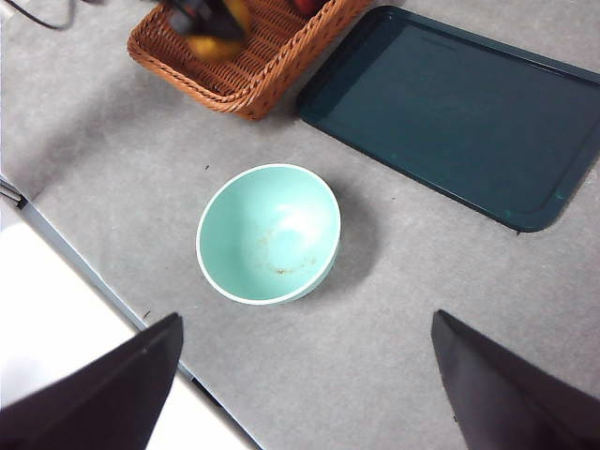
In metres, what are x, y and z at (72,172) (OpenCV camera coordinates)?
(-0.269, -0.058, 0.487)

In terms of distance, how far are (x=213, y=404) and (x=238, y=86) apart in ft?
1.05

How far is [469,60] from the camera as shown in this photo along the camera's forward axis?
411 millimetres

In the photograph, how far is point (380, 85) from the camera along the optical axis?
42.6cm

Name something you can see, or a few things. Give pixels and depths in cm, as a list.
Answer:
- basket (247, 56): 47.9 cm
- dark flat tray (464, 112): 38.9 cm

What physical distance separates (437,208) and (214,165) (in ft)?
0.75

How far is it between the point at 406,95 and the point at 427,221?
13.5 cm

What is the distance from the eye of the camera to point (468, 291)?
1.080 feet

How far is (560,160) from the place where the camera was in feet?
1.14

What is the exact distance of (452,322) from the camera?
0.11 metres

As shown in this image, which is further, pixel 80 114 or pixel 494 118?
pixel 80 114

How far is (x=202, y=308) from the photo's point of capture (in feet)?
1.25

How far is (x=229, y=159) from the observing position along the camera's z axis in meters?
0.44

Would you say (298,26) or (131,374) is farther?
(298,26)

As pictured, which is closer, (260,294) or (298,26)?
(260,294)

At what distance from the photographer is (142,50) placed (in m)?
0.45

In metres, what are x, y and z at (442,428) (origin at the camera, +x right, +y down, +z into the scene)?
(0.094, 0.144, 0.297)
